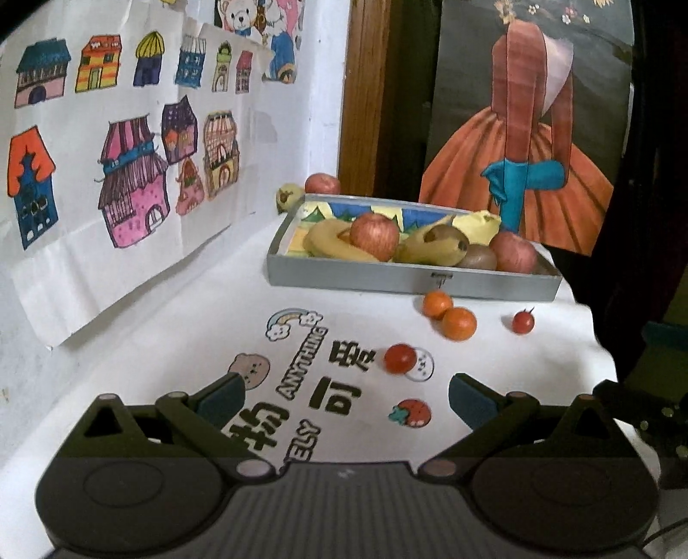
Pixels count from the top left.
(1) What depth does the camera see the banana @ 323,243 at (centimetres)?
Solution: The banana @ 323,243 sits about 37.5 cm away.
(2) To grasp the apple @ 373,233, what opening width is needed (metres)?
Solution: Roughly 0.060 m.
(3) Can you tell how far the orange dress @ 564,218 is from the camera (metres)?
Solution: It's roughly 0.752 m from the lens.
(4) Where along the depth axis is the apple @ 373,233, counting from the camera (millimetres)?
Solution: Depth: 362 mm.
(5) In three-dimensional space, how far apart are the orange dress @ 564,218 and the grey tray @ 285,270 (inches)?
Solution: My estimate is 33.3 in.
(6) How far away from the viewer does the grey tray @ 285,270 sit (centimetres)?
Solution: Approximately 33.0 cm.
